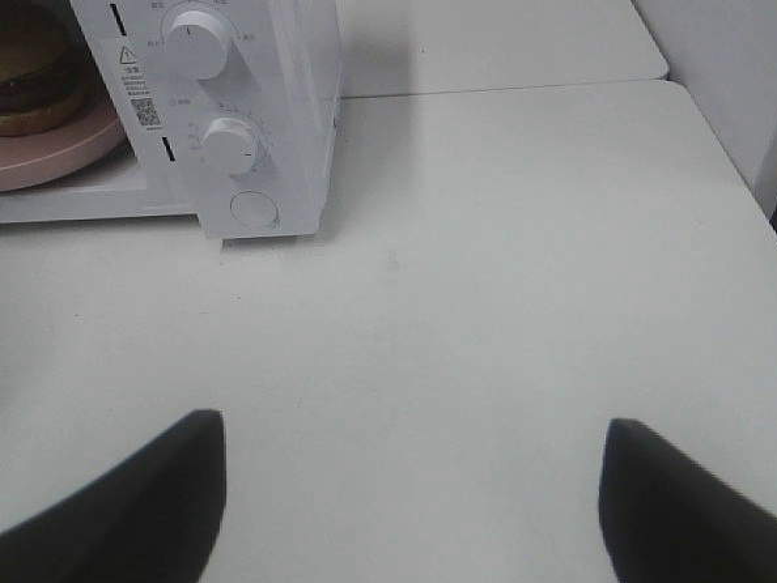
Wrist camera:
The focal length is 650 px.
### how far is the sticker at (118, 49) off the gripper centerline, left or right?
17.9 cm to the left.

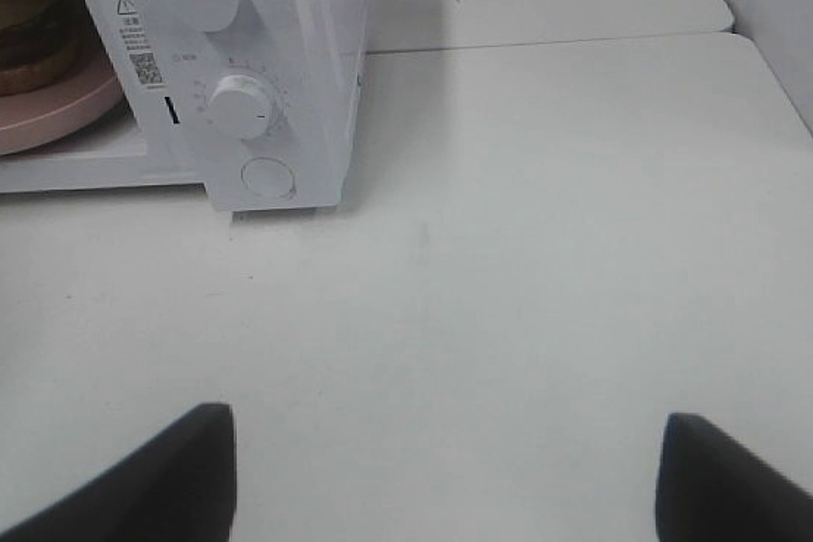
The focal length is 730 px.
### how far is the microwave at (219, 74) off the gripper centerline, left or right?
13.3 cm to the left.

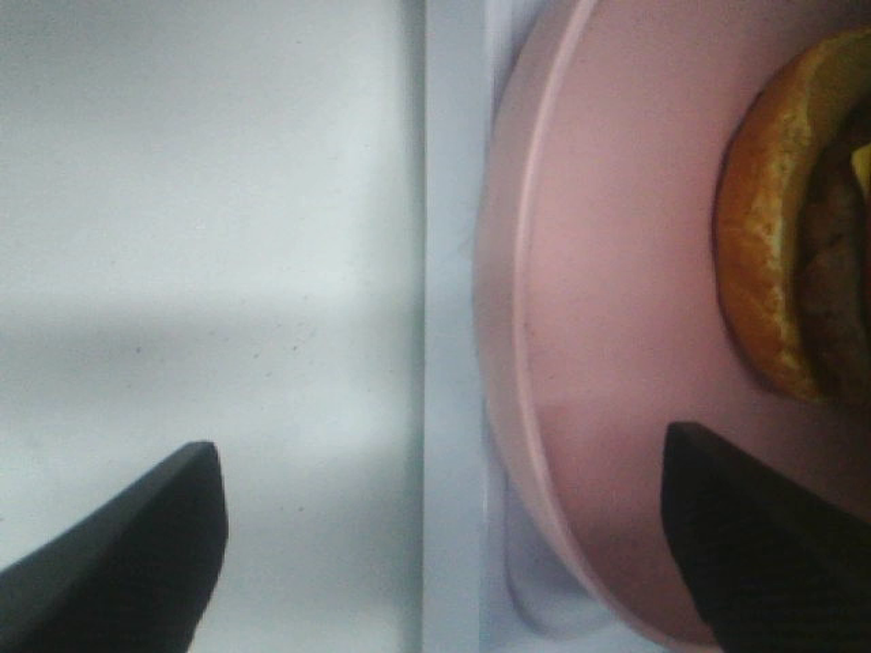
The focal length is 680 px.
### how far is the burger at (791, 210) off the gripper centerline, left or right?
9.1 cm to the right.

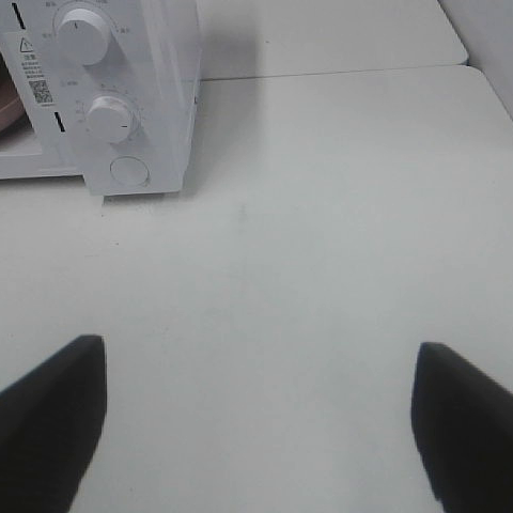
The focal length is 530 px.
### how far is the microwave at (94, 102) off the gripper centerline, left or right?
13.3 cm to the left.

